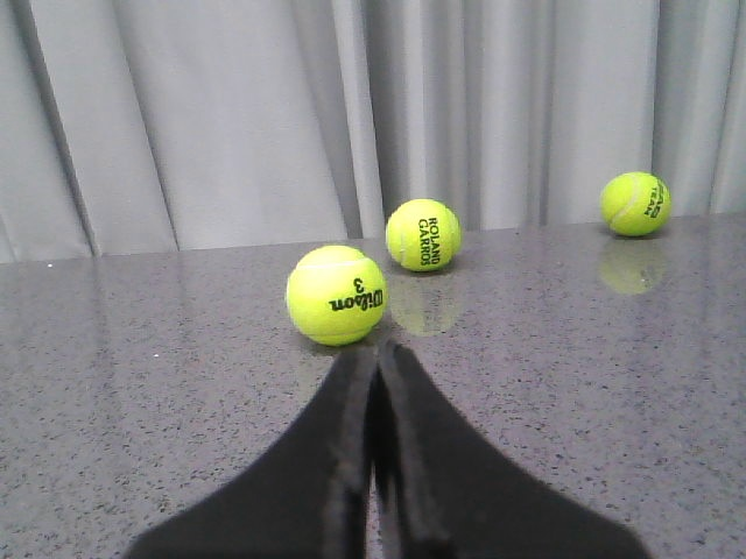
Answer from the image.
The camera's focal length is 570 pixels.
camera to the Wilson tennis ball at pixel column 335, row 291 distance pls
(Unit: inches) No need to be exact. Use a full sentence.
From the viewpoint of this photo, the Wilson tennis ball at pixel column 335, row 291 is 14 in away.
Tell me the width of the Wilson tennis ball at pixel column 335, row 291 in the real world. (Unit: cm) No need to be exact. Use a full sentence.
The Wilson tennis ball at pixel column 335, row 291 is approximately 7 cm in width.
